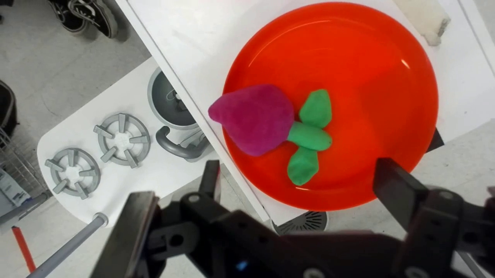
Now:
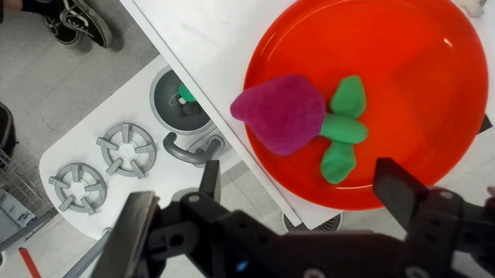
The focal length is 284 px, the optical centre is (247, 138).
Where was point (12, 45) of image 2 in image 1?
[20, 28]
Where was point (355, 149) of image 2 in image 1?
[319, 155]
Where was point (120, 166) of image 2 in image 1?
[114, 155]
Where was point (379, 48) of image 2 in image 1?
[347, 67]
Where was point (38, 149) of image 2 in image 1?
[37, 131]
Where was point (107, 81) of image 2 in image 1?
[109, 71]
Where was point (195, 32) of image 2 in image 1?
[183, 39]
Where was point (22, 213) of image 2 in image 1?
[17, 192]
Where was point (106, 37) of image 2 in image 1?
[112, 28]
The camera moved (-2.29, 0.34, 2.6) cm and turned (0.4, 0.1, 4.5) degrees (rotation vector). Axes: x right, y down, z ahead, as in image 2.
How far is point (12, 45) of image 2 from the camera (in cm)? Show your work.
In image 1: (20, 28)
Lens distortion: small
Corrected for the turn = (20, 28) rotated by (-0.4, -0.1, -4.5) degrees = (12, 48)
Parallax in y = 48 - 45 = 3 px, too small to triangulate
Depth ~ 111.4 cm
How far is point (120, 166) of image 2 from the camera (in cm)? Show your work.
In image 1: (114, 155)
Lens distortion: small
Corrected for the turn = (114, 155) rotated by (-0.4, -0.1, -4.5) degrees = (115, 167)
Parallax in x = 115 - 120 = -5 px, too small to triangulate
Depth ~ 68.8 cm
